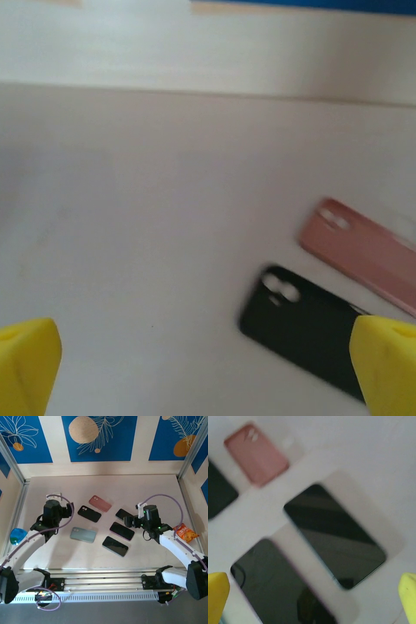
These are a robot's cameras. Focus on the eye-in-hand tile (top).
**Question:** the move, not forward, that aims the claw at the black case at column 307, row 334? Answer in cm. Roughly is fine.
**Answer:** right: 9 cm; down: 16 cm

**Question:** Which way to the pink case at column 376, row 268 from the tool tip, left or right?
**Answer:** right

**Question:** Would the gripper still be short of the pink case at column 376, row 268 after advancing 13 cm in the direction it points? True or false?
**Answer:** true

**Question:** In gripper-forward terms, how far away is the black case at column 307, row 334 from the tips? Answer in cm. Roughly is fine.
**Answer:** roughly 15 cm

